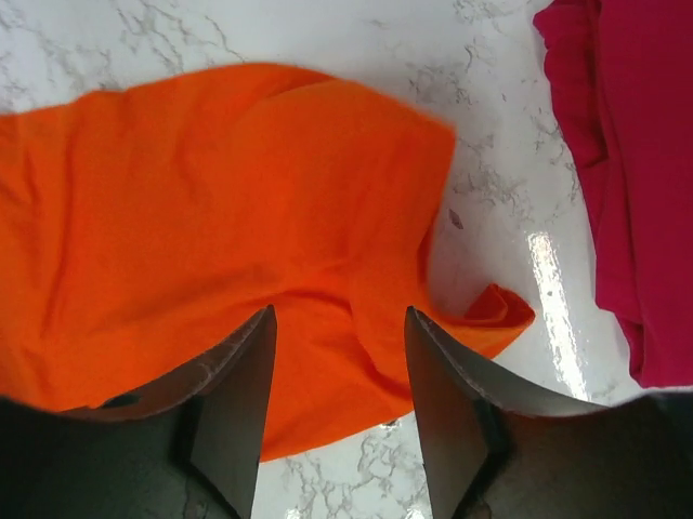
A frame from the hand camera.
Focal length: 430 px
In the pointing direction, the distance still to close between the jaws and the folded crimson t-shirt at (639, 163) is 83 mm.
Lining my fingers up with the orange fabric at (195, 216) takes a sideways move of 107 mm left.
Relative to the end effector, the folded crimson t-shirt at (639, 163) falls on the right.
